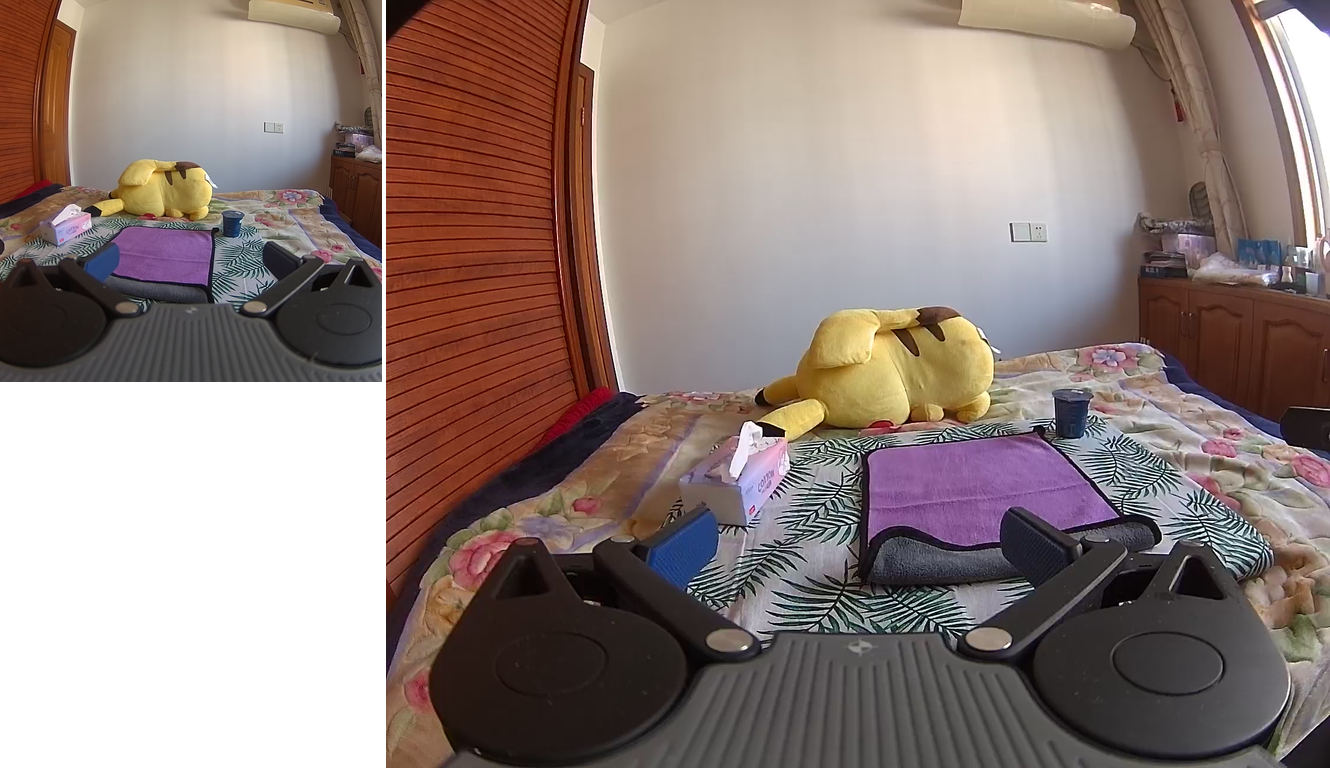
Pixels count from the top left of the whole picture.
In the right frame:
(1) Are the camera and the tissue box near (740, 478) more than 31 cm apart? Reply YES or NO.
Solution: YES
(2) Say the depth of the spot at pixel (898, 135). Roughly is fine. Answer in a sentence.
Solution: In this image, the depth of the spot at pixel (898, 135) is roughly 156 cm.
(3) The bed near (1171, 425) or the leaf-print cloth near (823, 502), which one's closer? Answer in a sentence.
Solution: Measured from the camera, the closer of the leaf-print cloth near (823, 502) and the bed near (1171, 425) is the leaf-print cloth.
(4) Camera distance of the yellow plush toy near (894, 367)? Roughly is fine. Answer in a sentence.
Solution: The yellow plush toy near (894, 367) sits 81 cm from the camera.
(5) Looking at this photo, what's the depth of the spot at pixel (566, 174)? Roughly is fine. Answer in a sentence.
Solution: The z-distance from the camera to the spot at pixel (566, 174) is 72 cm.
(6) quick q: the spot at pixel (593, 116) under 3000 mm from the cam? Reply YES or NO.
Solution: YES
